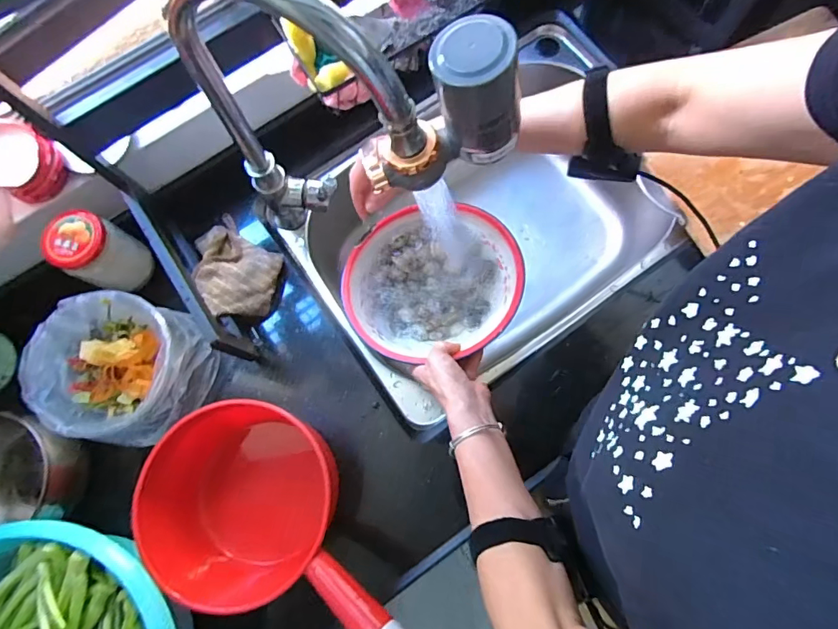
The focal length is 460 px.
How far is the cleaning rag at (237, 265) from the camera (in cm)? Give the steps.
Endpoints: (227, 214), (227, 315)
Physical size: about 13.7 cm
Size in pixels = 315 - 214 = 101 px
Depth = focal length * physical size / size in pixels = 460 * 13.7 / 101 = 62.4 cm
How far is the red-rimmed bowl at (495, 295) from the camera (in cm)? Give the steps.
Endpoints: (340, 284), (525, 284)
Physical size: about 24.1 cm
Size in pixels = 525 - 340 = 185 px
Depth = focal length * physical size / size in pixels = 460 * 24.1 / 185 = 59.9 cm
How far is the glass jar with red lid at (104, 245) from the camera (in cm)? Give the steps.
Endpoints: (46, 225), (149, 279)
Physical size: about 14.6 cm
Size in pixels = sqrt((149 - 46)^2 + (279 - 225)^2) = 116 px
Depth = focal length * physical size / size in pixels = 460 * 14.6 / 116 = 57.9 cm
